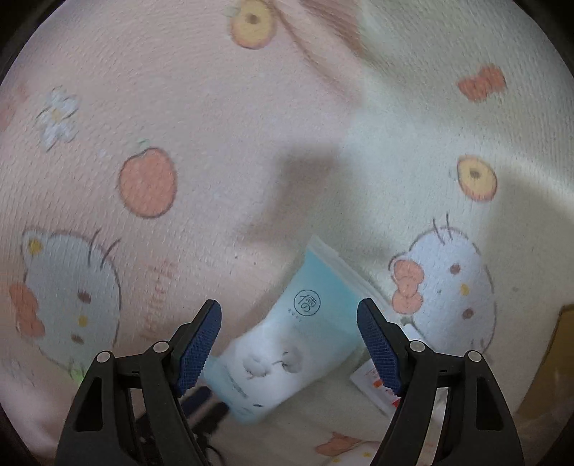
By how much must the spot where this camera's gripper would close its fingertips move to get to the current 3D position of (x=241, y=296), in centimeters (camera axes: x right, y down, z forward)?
(-5.4, 2.4, 10.7)

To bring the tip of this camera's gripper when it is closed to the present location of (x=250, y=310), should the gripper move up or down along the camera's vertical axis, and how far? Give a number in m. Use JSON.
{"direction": "down", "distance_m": 0.038}

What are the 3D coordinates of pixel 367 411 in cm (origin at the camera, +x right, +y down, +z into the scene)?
(6.9, 14.8, 14.2)

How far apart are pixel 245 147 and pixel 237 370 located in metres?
0.224

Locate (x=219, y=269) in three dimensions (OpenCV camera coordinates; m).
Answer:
(-0.080, 0.031, 0.245)

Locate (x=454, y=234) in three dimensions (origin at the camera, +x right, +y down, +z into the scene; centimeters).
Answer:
(15.4, -0.7, 16.3)

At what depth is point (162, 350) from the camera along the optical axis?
6.9 centimetres

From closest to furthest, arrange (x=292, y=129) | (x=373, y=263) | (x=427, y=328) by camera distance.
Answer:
(x=427, y=328) < (x=373, y=263) < (x=292, y=129)

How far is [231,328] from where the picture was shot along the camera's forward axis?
22.7 centimetres

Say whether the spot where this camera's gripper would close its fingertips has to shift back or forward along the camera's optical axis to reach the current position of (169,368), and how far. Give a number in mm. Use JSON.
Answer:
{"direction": "back", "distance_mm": 66}

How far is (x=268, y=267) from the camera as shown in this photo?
237mm

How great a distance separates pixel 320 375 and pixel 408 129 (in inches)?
11.14

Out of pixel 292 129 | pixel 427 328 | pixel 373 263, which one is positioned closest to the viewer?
pixel 427 328

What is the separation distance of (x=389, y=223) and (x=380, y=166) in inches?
2.72

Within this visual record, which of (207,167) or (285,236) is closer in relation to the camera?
(207,167)

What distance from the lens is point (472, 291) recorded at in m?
0.140

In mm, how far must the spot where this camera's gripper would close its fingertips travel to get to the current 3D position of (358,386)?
110

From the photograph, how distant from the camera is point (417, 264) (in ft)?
0.569

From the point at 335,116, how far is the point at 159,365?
280mm

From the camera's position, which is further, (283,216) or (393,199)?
(283,216)

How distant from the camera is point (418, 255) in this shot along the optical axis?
175 millimetres

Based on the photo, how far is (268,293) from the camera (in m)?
0.227

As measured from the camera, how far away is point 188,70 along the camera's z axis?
0.486ft

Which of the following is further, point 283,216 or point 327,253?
point 283,216

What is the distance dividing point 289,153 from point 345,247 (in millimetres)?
121

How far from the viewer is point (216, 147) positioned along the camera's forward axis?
20.1cm
